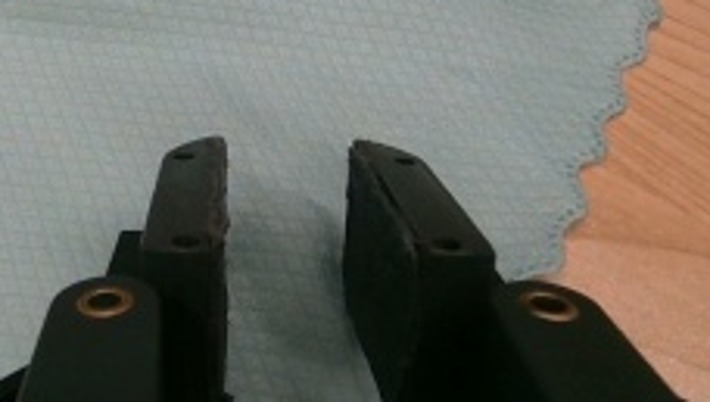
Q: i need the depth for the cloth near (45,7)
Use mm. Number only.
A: 128
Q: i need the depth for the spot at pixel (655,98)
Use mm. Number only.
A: 143
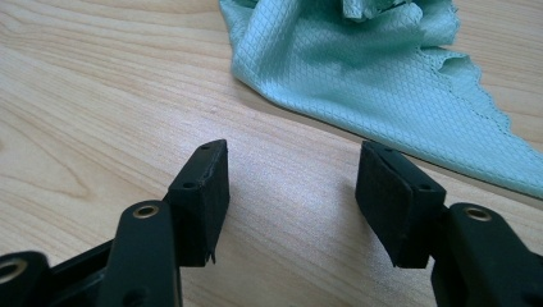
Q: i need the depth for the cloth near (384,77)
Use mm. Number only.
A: 134
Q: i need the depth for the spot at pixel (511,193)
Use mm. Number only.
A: 109
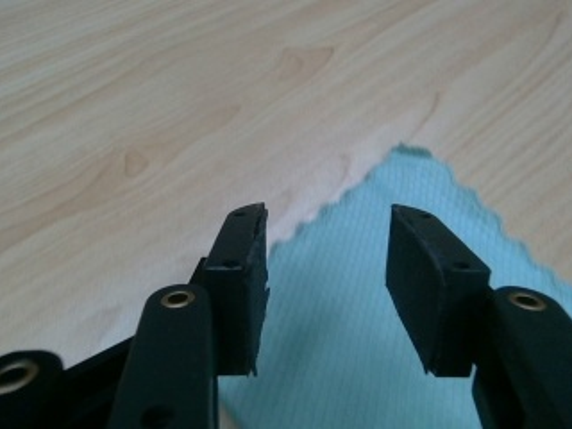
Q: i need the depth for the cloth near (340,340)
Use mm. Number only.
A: 139
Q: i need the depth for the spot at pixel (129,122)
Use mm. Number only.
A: 194
